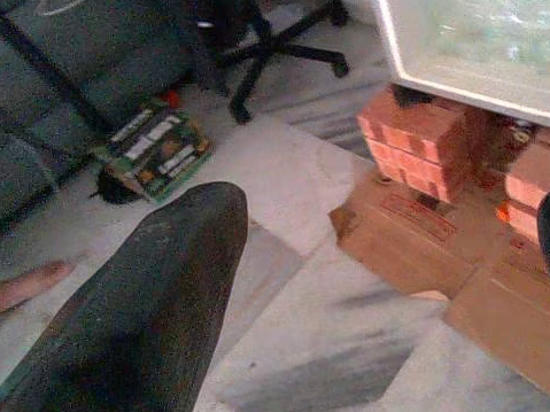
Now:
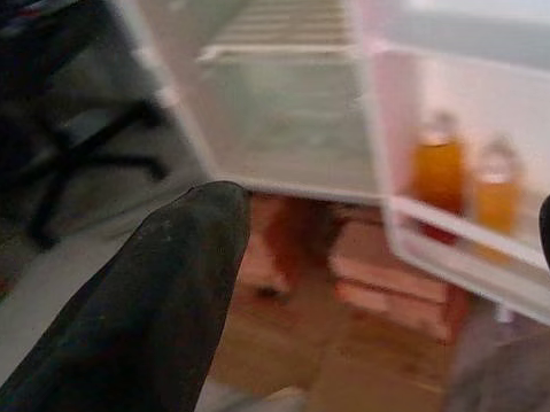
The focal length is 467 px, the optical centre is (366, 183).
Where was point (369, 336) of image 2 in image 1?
[525, 266]
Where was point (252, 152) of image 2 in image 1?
[440, 56]
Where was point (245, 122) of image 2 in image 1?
[439, 23]
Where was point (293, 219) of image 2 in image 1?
[469, 132]
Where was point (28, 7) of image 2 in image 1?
out of view
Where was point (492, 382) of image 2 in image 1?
out of view
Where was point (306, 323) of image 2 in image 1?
[462, 237]
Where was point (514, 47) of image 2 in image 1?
out of view
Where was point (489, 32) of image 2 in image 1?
out of view
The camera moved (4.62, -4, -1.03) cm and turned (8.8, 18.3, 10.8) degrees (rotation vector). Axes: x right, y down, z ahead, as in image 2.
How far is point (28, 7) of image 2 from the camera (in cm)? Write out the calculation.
Same point in image 1: out of view, so can't triangulate
Estimated depth ≈ 103.3 cm
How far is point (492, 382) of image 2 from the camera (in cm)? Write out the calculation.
Same point in image 1: out of view, so can't triangulate
Estimated depth ≈ 81.9 cm
